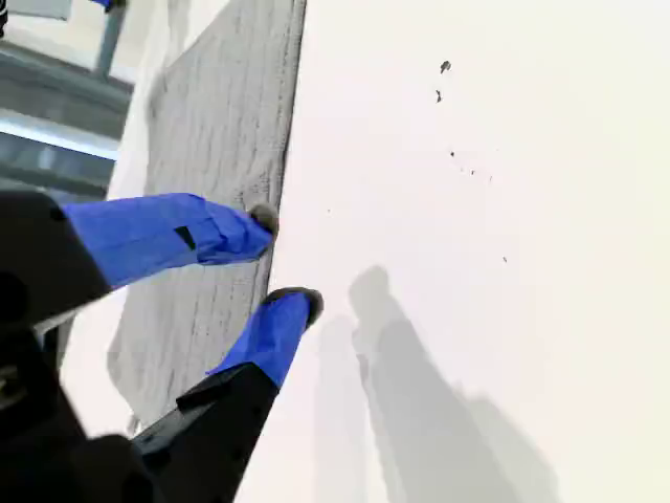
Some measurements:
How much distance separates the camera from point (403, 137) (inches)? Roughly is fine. about 6 in
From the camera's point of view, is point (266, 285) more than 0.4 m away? no
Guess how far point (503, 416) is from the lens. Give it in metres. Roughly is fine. about 0.11 m
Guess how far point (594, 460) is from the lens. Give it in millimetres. about 89 mm
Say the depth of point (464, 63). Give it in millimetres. about 133 mm
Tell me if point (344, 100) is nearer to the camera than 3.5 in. no
